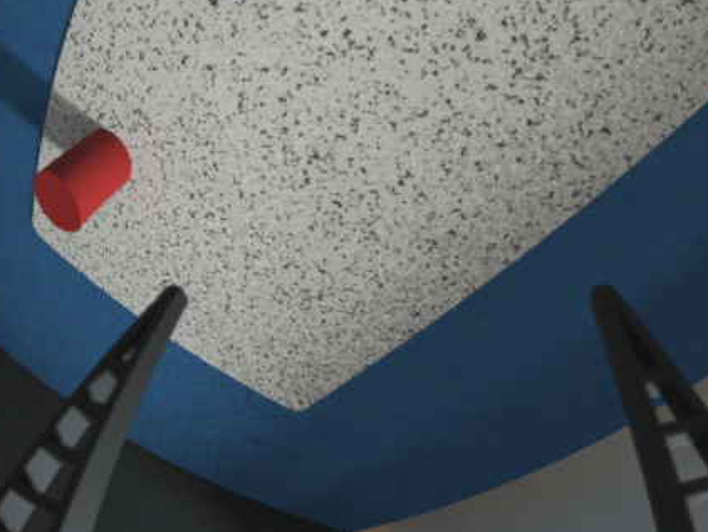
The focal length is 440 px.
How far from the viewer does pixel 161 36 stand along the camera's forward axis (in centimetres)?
17.3

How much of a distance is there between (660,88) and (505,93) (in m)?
0.070

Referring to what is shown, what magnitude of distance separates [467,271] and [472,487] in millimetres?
324

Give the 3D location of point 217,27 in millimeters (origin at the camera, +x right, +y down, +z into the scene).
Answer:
(-65, -100, 166)

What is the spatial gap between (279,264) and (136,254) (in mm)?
108

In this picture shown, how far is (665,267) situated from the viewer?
0.658 feet

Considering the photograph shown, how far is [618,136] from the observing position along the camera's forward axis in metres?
0.159

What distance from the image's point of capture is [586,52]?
0.458 ft

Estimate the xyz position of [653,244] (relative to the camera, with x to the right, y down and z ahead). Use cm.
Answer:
(15.7, -0.7, 19.2)

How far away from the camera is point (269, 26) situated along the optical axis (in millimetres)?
162

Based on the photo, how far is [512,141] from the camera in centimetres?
17.3

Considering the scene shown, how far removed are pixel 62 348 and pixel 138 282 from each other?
0.754ft

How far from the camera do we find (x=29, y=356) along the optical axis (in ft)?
1.568

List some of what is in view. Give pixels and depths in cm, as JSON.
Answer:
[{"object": "cylinder", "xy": [83, 180], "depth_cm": 19.1}]

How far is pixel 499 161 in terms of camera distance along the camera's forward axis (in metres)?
0.180
